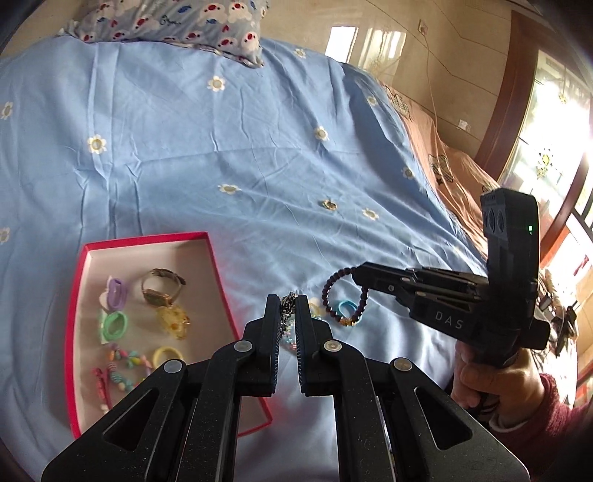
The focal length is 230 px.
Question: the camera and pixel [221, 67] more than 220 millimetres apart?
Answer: Yes

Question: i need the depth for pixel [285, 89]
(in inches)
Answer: Approx. 20.8 inches

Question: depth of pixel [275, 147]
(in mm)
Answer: Approx. 543 millimetres

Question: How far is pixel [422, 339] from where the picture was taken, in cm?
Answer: Approx. 28.3 centimetres

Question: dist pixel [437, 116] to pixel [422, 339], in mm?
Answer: Approx. 1420 millimetres

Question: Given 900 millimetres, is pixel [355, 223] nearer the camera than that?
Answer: Yes

